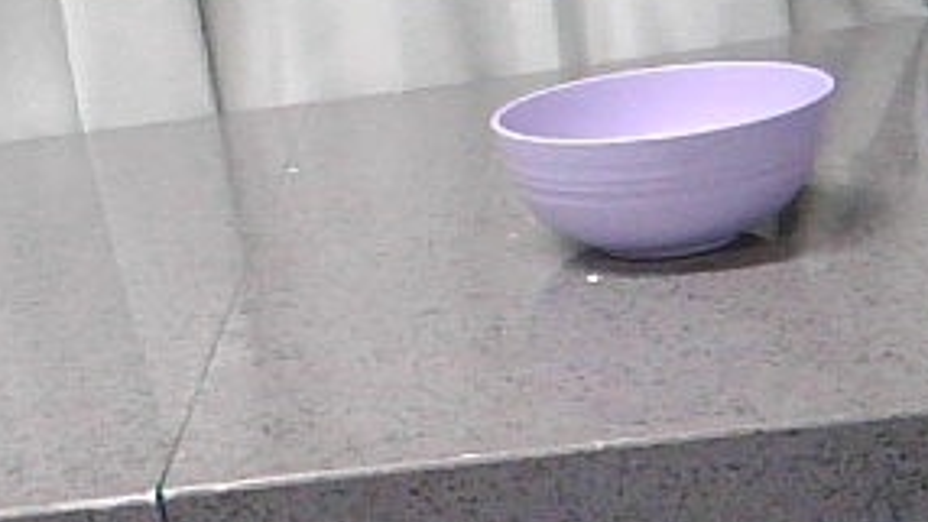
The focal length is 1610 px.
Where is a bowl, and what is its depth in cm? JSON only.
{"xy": [644, 163], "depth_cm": 59.2}
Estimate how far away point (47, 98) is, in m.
1.10
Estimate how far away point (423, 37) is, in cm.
107.1
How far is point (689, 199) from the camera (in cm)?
60.1
